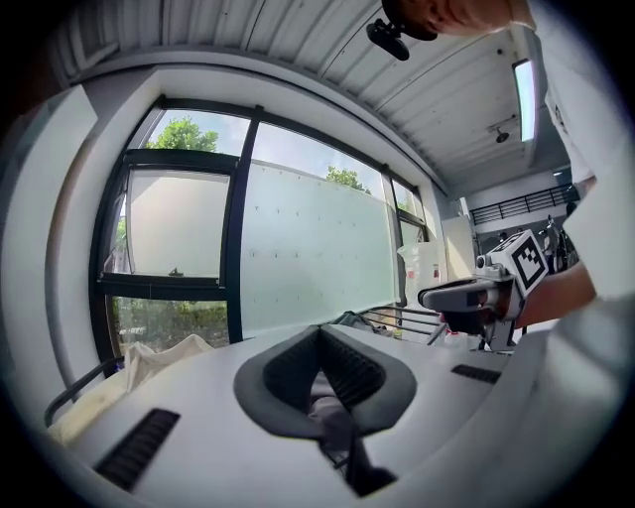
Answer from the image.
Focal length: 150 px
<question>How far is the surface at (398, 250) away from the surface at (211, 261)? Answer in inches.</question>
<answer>about 55in</answer>
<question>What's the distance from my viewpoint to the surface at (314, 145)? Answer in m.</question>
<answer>about 1.31m</answer>
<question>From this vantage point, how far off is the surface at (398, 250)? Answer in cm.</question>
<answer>about 118cm</answer>
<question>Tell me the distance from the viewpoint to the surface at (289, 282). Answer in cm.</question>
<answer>about 101cm</answer>
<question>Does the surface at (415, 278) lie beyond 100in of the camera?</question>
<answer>no</answer>
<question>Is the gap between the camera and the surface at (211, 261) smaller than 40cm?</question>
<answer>no</answer>
